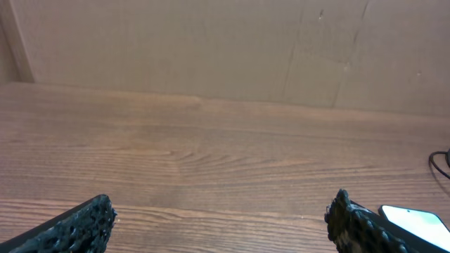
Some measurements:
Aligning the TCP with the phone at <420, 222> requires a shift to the right.
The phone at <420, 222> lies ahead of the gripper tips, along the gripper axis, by 6 inches.
